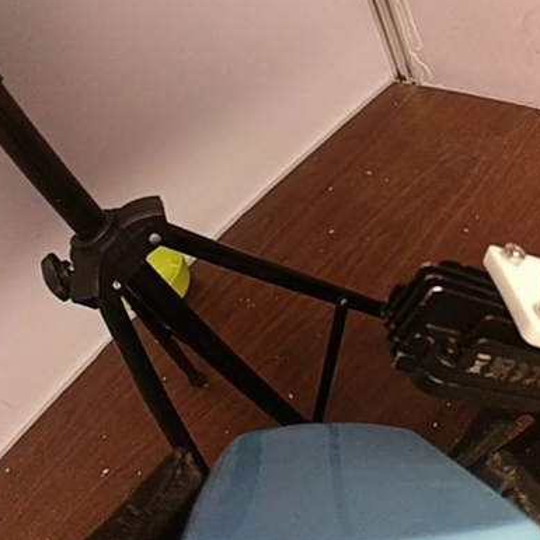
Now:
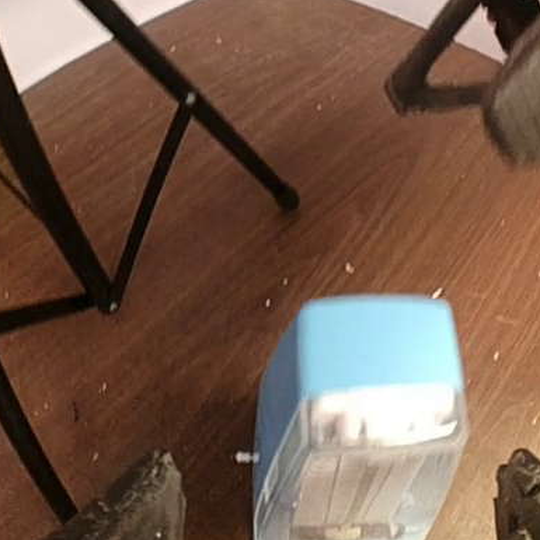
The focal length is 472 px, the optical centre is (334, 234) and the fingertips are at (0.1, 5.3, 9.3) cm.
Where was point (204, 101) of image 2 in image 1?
[355, 296]
